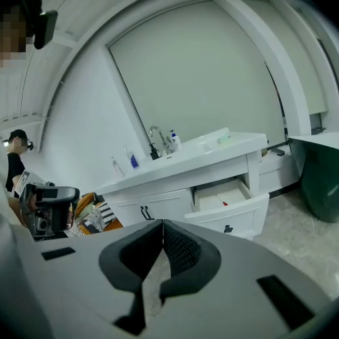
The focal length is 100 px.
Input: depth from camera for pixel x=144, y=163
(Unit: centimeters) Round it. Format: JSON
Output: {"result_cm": 90}
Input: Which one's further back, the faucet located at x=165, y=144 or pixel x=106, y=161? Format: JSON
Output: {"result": "pixel x=106, y=161"}
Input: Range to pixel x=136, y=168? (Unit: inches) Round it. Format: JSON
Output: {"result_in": 35}
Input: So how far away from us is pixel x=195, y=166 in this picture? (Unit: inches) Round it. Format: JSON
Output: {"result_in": 15}
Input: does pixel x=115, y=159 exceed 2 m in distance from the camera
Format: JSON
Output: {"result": false}
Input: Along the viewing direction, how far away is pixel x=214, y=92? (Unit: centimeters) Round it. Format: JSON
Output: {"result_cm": 77}
